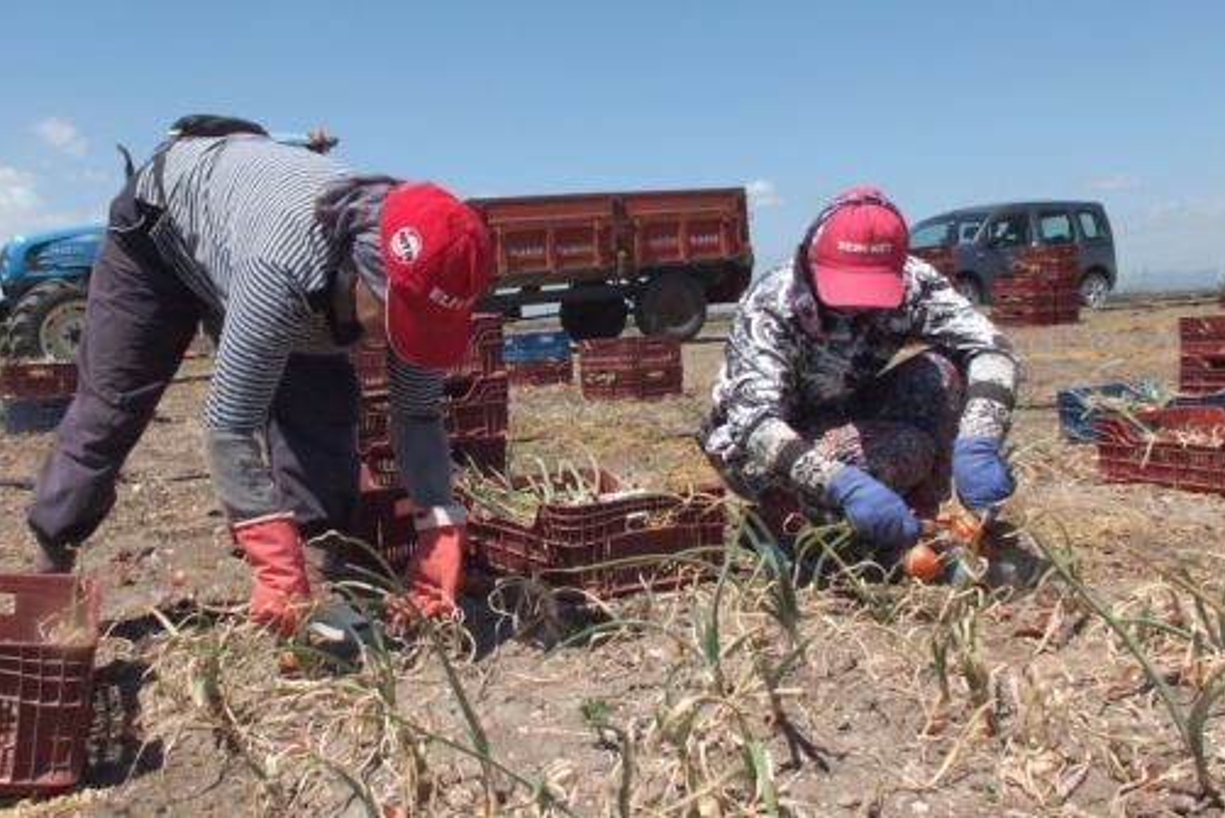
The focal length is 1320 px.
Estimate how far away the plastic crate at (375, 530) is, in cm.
370.9
